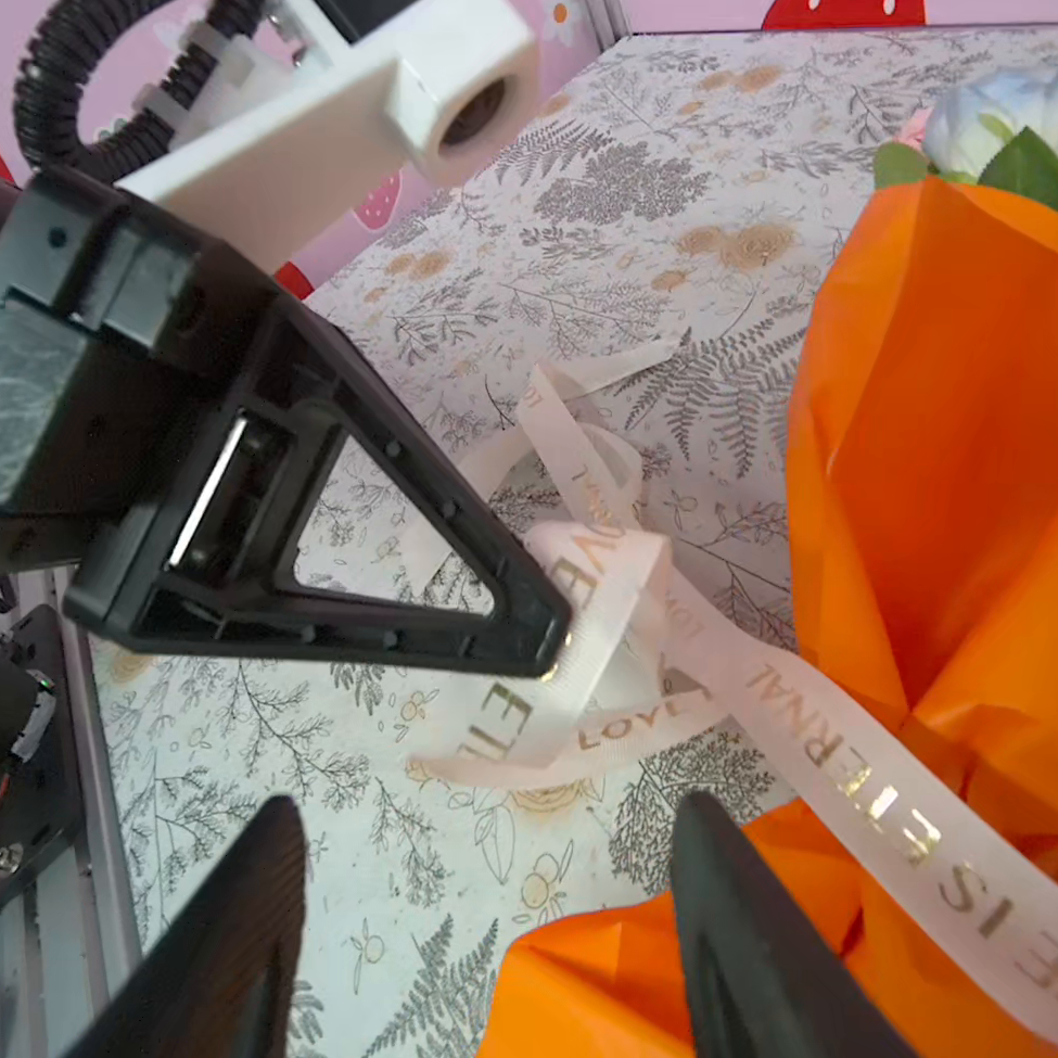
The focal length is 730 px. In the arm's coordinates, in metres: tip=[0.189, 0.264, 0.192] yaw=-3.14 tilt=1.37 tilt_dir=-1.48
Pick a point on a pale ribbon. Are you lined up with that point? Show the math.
Pale ribbon: at (868, 759)
Where the gripper would land, going straight down: below the picture
Offset right in the picture: about 0.058 m
Offset up in the picture: about 0.045 m
Picture right, in the arm's axes = (cos(yaw), sin(yaw)) = (cos(-3.14), sin(-3.14)) = (-1.000, -0.002)
Picture up, in the arm's axes = (-sin(yaw), cos(yaw)) = (0.002, -1.000)
Move = offset right * picture right + offset up * picture up = 0.058 * (-1.000, -0.002) + 0.045 * (0.002, -1.000) = (-0.058, -0.045) m
Goal = tip + move = (0.189, 0.264) + (-0.058, -0.045) = (0.131, 0.219) m
Length of the move = sqrt((-0.058)^2 + (-0.045)^2) = 0.073 m
Lined up (within 0.02 m)? 0.073 >= 0.02, so no
